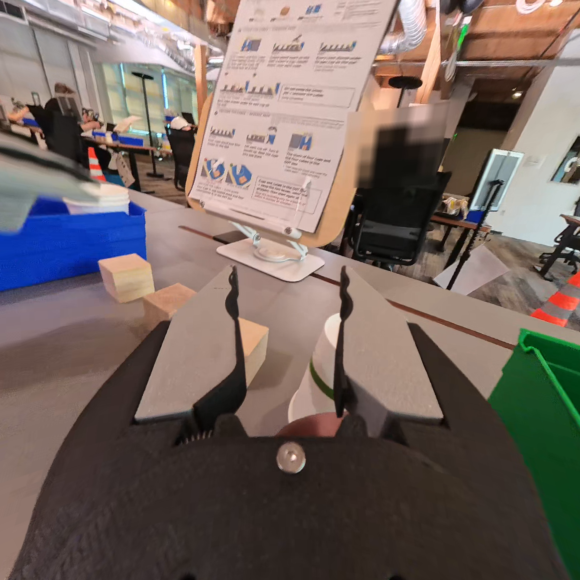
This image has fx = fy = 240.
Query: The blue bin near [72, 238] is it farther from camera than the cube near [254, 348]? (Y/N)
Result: Y
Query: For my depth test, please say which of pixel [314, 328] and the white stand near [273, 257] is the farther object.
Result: The more distant is the white stand near [273, 257].
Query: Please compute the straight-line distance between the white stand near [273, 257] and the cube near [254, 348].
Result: My estimate is 34cm.
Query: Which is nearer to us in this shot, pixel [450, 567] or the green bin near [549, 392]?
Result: That's pixel [450, 567].
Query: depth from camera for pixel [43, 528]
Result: Around 4cm.
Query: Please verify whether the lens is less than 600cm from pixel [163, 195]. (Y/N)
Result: Y
